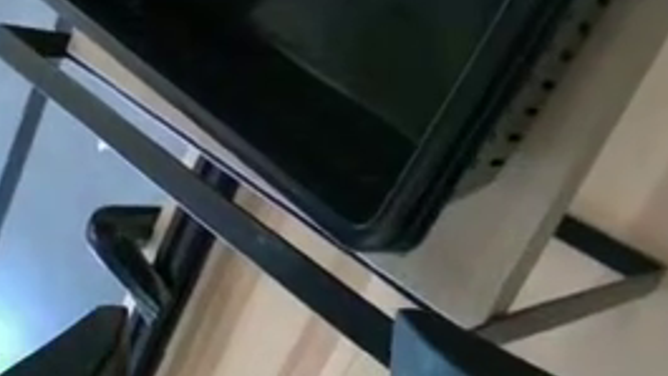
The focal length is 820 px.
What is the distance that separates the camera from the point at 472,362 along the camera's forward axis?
0.296 feet

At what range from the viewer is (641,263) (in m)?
0.331

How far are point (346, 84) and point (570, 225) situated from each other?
16.1 cm

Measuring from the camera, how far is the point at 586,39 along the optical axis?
19.7 cm

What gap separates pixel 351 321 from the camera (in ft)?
0.639

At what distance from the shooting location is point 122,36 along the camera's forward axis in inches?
8.00

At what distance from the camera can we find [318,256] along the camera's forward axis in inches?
8.65

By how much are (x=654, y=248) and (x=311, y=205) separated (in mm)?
212

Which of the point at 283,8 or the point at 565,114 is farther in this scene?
the point at 283,8

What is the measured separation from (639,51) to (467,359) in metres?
0.132

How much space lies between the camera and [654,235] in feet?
1.094

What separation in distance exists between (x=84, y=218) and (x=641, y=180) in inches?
61.26

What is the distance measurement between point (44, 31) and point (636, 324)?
10.02 inches

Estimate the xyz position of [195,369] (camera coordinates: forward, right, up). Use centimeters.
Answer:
(45.7, -8.0, -10.3)

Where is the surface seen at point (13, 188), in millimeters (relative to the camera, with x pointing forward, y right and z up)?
(1891, -778, 0)

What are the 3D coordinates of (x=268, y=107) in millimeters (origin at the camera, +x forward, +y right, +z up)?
(195, -16, 19)

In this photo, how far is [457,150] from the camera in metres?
0.151

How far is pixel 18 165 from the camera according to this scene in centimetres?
188.4
